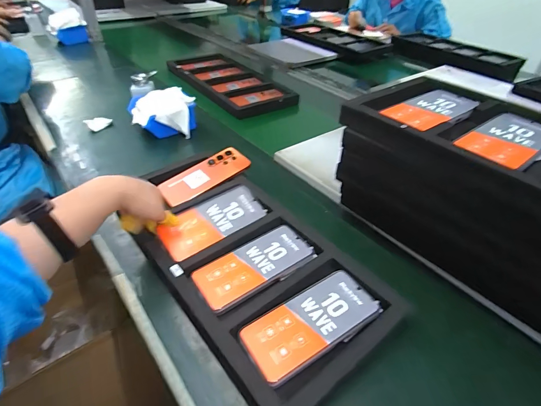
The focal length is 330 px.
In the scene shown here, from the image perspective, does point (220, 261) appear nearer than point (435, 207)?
No

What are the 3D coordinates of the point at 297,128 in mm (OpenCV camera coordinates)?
(78, -218, 961)

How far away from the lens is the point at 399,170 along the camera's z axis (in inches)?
17.13

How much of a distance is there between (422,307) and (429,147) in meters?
0.206

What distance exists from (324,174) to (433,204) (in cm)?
27.2

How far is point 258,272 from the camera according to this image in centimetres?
46.4

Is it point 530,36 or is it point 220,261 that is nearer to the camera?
point 220,261

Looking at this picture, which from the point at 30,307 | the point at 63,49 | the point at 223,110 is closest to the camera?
the point at 30,307

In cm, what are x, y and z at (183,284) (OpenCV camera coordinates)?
(-11.8, 11.1, 44.5)

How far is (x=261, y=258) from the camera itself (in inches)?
19.01

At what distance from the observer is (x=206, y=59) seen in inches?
47.49

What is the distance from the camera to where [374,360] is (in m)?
0.392

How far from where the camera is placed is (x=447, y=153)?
1.241ft

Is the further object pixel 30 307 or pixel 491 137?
pixel 491 137

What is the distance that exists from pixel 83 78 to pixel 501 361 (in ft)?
4.218

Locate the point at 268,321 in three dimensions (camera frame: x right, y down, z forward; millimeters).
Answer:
(-2, 148, 407)

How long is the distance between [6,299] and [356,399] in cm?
37.2

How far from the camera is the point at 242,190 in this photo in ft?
1.912

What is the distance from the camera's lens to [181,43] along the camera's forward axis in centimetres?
173.7

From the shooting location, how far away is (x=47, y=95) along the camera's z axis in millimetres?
1010

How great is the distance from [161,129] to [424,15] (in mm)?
1551

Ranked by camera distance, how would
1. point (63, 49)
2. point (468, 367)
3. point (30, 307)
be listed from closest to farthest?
point (30, 307)
point (468, 367)
point (63, 49)

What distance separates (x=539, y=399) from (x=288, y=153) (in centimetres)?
54.4
